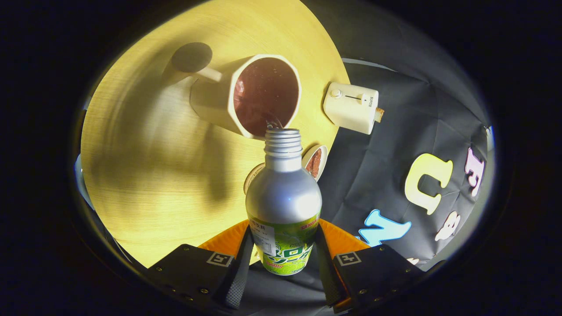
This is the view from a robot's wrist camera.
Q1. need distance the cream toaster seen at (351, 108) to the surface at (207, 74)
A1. about 38.2 cm

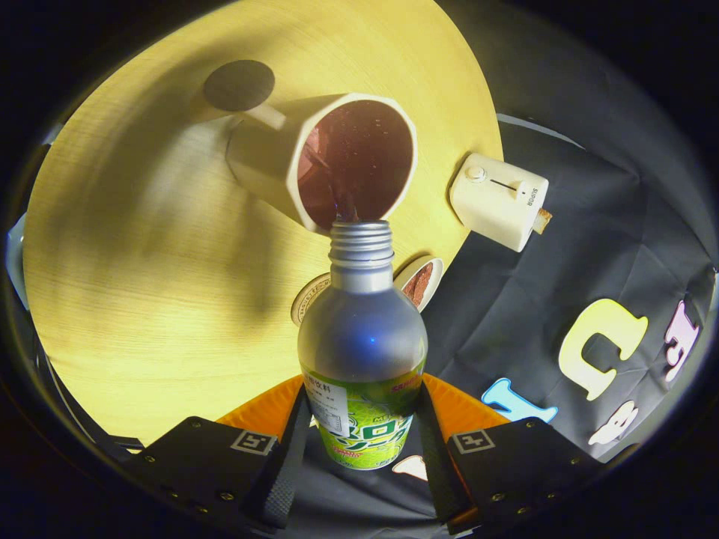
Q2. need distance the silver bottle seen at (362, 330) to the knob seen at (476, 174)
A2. about 40.5 cm

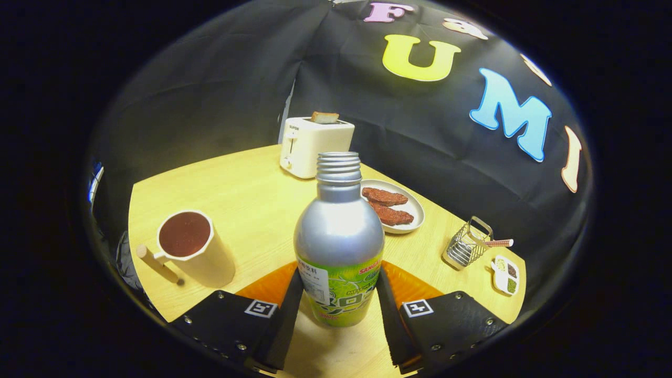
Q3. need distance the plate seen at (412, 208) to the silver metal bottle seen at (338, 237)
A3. about 37.1 cm

